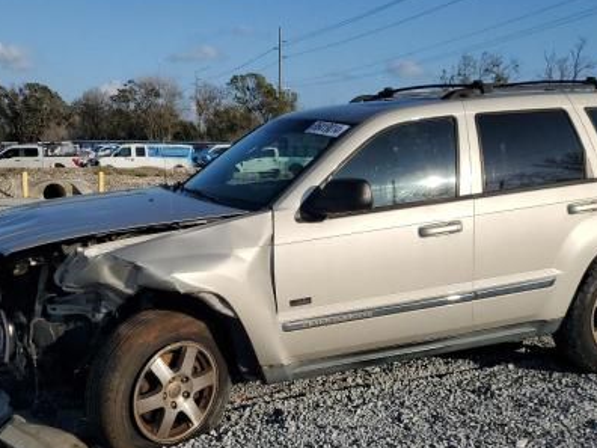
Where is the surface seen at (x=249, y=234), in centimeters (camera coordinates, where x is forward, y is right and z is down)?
(409, -26, 6)

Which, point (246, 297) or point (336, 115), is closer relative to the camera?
point (246, 297)

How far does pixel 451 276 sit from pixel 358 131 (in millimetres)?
1014

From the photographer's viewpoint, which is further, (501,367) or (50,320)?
(501,367)

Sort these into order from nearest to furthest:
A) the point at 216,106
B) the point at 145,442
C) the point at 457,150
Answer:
the point at 145,442
the point at 457,150
the point at 216,106

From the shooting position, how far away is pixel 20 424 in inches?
151

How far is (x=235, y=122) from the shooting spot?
246 feet

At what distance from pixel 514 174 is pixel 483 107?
46 centimetres

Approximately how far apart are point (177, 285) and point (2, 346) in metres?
1.00

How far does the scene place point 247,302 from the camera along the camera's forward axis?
405 centimetres

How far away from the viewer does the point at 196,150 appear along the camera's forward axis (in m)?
54.3

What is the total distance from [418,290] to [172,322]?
4.70 ft

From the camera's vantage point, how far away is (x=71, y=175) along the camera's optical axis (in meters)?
33.8

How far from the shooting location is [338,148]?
14.4ft

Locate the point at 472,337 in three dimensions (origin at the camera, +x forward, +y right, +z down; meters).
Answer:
(4.71, 1.09, 0.70)

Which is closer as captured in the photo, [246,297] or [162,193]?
[246,297]

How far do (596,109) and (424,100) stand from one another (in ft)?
4.11

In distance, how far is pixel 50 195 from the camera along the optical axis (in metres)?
17.0

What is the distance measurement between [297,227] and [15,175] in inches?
1314

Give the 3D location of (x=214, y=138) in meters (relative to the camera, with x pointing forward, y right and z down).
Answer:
(78.85, -8.46, -8.68)

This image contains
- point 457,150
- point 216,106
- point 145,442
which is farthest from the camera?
point 216,106

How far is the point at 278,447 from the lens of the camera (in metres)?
3.97

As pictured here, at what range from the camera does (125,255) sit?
3874mm
